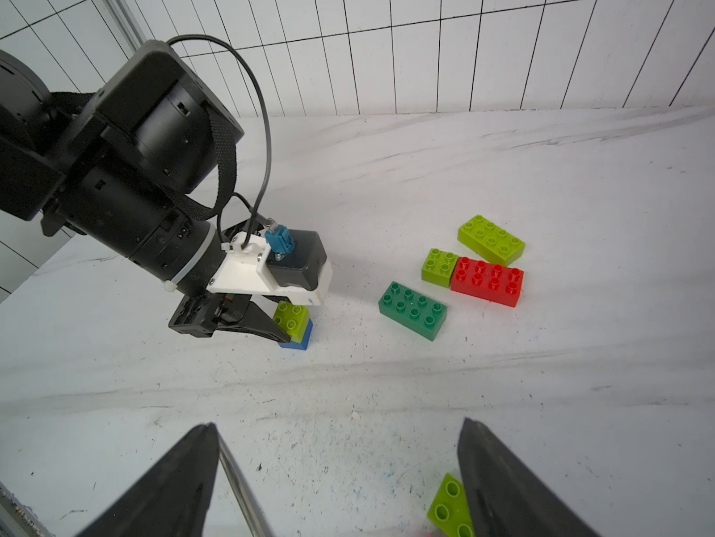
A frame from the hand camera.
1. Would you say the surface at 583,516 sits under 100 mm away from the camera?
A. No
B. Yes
A.
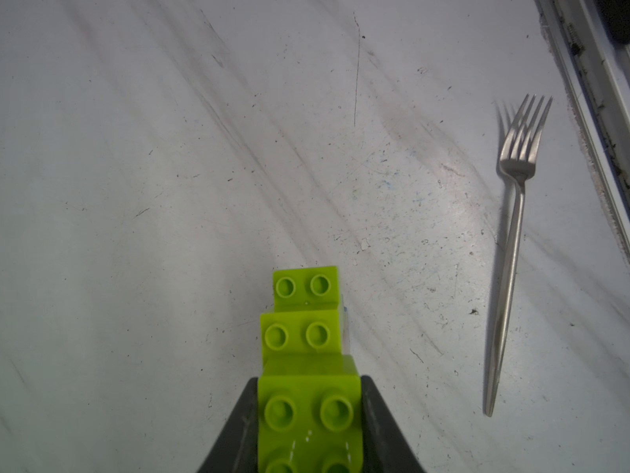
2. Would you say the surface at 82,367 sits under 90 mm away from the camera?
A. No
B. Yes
A.
